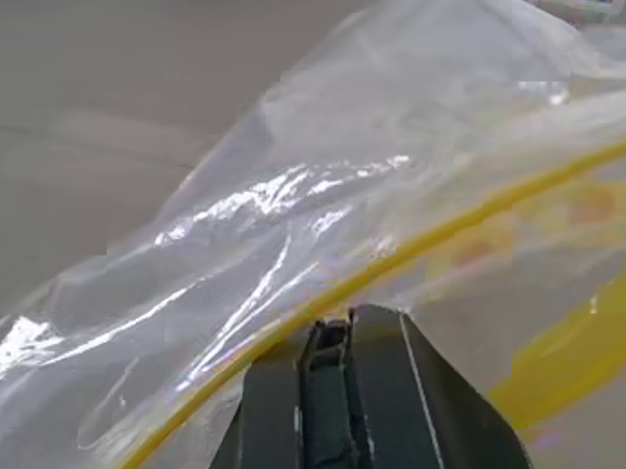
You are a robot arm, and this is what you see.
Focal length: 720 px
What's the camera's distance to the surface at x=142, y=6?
0.462 meters
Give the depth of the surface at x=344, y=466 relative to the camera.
0.066 meters
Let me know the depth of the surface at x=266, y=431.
0.070 meters
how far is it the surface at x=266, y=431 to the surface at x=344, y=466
0.009 meters
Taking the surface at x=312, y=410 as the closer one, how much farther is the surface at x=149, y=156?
0.272 meters
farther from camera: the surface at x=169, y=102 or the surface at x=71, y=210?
the surface at x=169, y=102
